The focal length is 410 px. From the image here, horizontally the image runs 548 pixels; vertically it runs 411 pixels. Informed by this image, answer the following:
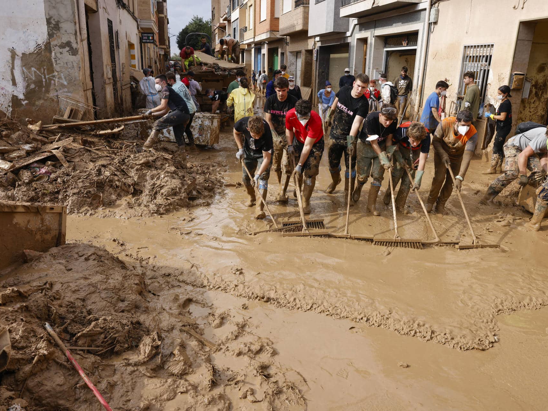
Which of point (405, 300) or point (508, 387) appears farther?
point (405, 300)

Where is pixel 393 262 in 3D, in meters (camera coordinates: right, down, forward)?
(1.28, 0.61, 4.29)

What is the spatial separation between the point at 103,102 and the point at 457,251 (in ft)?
27.5

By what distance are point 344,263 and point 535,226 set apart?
9.24ft

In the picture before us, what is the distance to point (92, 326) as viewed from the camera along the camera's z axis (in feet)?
8.86

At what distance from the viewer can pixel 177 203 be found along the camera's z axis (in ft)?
18.6

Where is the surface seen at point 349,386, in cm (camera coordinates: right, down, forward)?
(50, 120, 267)

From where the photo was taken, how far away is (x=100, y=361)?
2583mm

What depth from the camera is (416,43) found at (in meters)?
11.7

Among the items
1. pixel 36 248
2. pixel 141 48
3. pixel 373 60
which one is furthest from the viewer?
pixel 141 48

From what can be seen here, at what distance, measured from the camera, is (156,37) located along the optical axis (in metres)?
28.4

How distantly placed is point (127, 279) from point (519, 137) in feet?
17.8

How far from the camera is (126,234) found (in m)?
4.86

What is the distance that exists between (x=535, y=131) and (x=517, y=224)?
1317 millimetres

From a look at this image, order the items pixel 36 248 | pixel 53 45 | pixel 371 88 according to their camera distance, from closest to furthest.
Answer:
pixel 36 248 → pixel 53 45 → pixel 371 88

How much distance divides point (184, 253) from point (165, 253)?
0.21 m

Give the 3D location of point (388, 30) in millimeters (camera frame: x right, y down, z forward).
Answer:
(3556, -5447, 12533)

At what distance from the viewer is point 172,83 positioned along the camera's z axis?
841 centimetres

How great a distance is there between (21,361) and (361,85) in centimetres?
472

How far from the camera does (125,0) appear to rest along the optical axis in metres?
15.1

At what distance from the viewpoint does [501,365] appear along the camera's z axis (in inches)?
113

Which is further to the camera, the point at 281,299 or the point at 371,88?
the point at 371,88

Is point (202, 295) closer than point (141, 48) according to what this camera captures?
Yes
